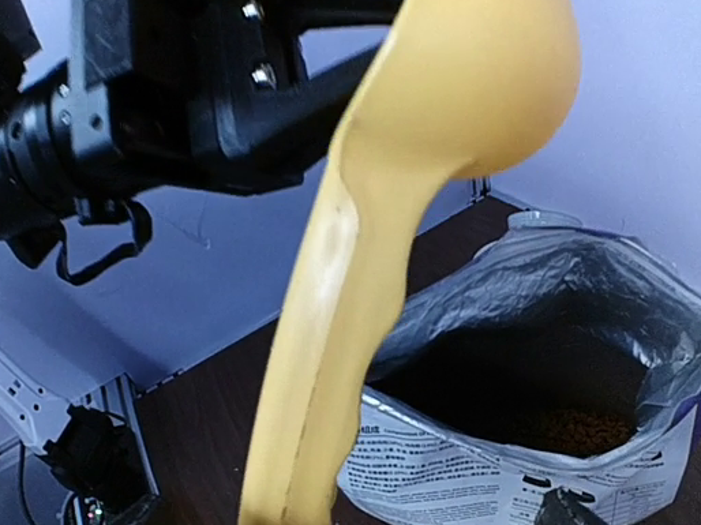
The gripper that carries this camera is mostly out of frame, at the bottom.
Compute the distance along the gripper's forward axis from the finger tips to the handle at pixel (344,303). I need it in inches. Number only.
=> 0.7
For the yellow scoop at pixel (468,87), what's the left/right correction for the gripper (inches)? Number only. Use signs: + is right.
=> +0.8
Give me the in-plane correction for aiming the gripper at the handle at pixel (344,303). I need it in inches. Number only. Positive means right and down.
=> (-0.1, -1.8)
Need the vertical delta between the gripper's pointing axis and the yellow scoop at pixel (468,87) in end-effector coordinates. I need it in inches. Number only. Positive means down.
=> -3.4
